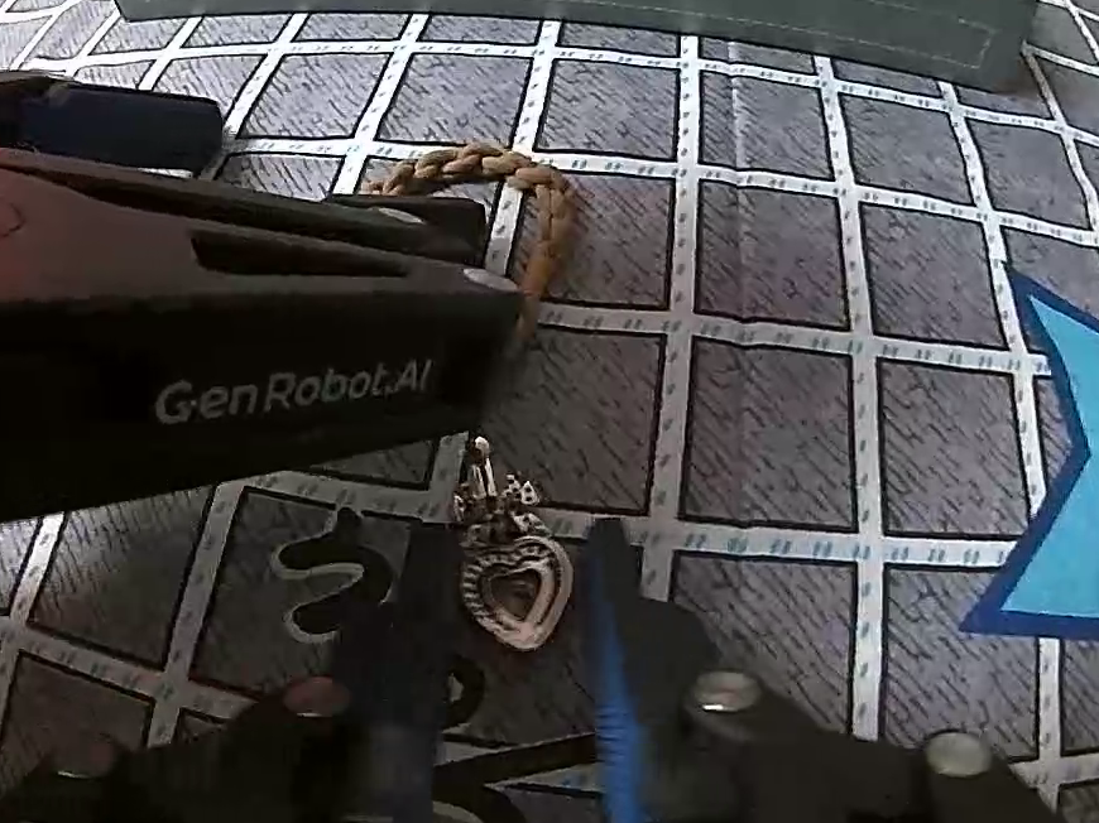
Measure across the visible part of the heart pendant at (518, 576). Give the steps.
Actual size ≈ 1.8 cm
Opposite edges: (490, 633), (540, 535)
Size in pixels = sqrt((540 - 490)^2 + (633 - 535)^2) = 110 px
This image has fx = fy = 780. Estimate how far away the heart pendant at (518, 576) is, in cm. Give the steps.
Depth = focal length * actual size / size in pixels = 780 * 1.8 / 110 = 12.8 cm
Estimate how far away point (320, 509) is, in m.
0.135
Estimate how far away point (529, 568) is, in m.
0.125
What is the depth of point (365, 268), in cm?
8.6
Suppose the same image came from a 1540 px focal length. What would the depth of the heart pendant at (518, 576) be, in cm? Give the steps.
Depth = focal length * actual size / size in pixels = 1540 * 1.8 / 110 = 25.2 cm
